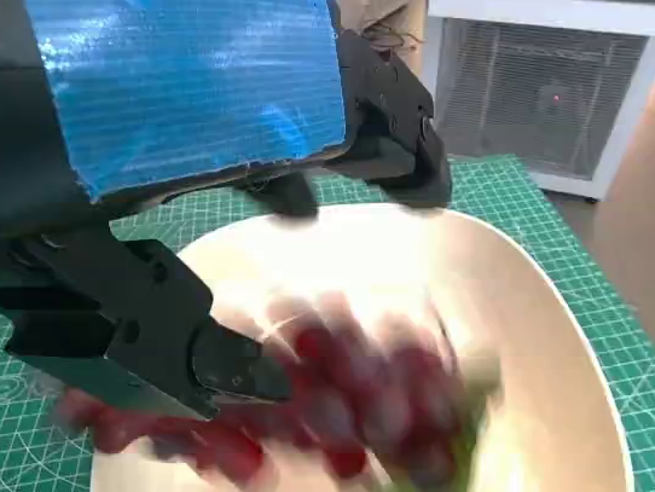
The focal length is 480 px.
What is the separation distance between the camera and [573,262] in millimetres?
346

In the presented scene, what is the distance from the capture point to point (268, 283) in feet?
1.01

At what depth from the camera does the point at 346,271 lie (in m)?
0.32

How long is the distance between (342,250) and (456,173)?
176 millimetres

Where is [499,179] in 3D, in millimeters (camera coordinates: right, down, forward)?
(158, -61, 427)

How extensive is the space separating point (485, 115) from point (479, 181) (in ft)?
3.47

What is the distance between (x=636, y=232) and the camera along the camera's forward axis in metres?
1.30

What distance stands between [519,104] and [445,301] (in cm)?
119.7

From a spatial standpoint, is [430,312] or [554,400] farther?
[430,312]

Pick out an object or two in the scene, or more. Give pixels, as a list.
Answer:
- grapes (351, 404)

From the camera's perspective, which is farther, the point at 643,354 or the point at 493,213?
the point at 493,213

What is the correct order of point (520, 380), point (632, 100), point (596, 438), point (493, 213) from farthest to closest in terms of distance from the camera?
1. point (632, 100)
2. point (493, 213)
3. point (520, 380)
4. point (596, 438)

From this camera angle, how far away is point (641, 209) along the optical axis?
1.36 meters

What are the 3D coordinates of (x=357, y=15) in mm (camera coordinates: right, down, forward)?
(141, -1089, 2215)

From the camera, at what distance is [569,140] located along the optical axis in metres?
1.35

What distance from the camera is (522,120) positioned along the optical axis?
53.21 inches

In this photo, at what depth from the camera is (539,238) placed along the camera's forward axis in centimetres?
36.7

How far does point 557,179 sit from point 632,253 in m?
0.32
